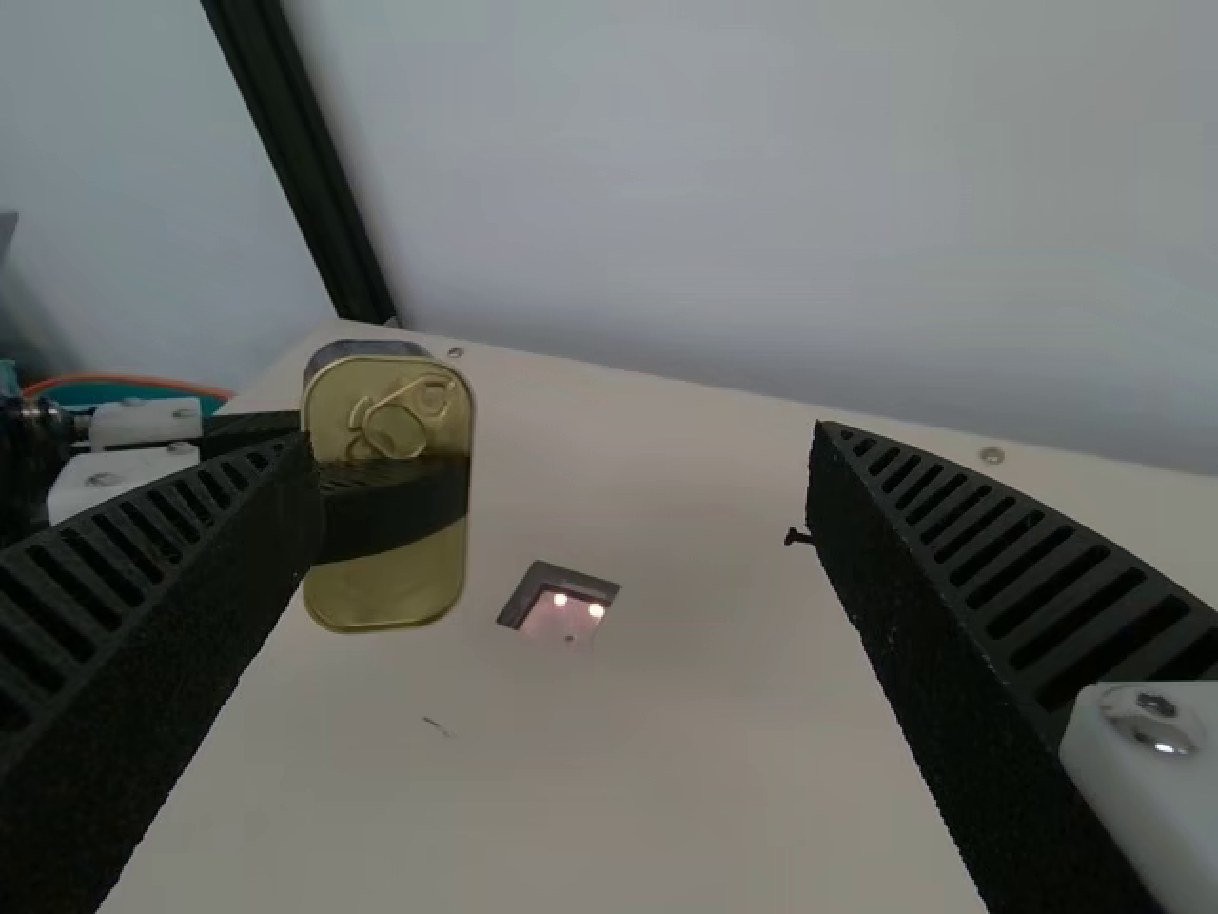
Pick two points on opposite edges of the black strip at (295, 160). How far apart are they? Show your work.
Physical size: about 5.5 cm
Opposite edges: (276, 169), (332, 144)
Apparent size = sqrt((332 - 276)^2 + (169 - 144)^2) = 61 px
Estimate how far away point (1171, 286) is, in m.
0.450
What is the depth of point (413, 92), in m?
0.606
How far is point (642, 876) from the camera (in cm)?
34.2
